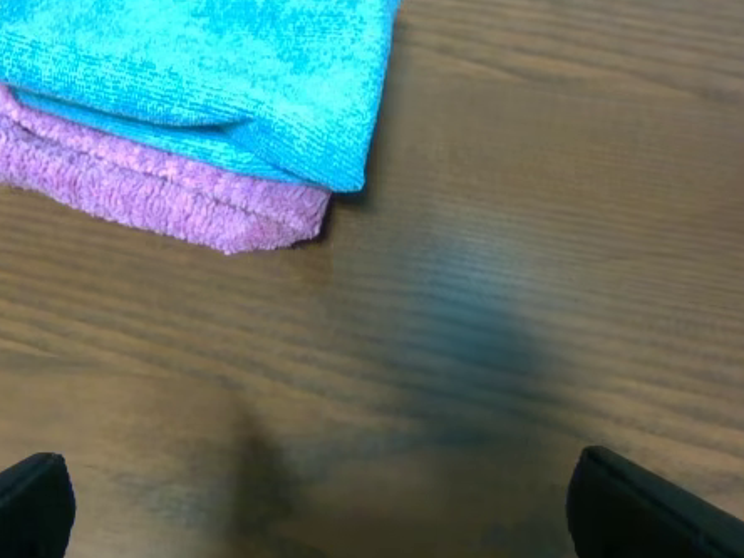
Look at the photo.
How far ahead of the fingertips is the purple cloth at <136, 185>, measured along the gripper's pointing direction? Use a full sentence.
Along the gripper's pointing direction, the purple cloth at <136, 185> lies ahead of the fingertips by 140 mm.
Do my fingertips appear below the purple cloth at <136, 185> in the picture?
Yes.
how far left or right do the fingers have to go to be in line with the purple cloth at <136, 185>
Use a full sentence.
Compared with the fingertips, the purple cloth at <136, 185> sits off to the side by 68 mm left.
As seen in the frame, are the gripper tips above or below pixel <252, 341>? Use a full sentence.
In the frame, the gripper tips are below pixel <252, 341>.
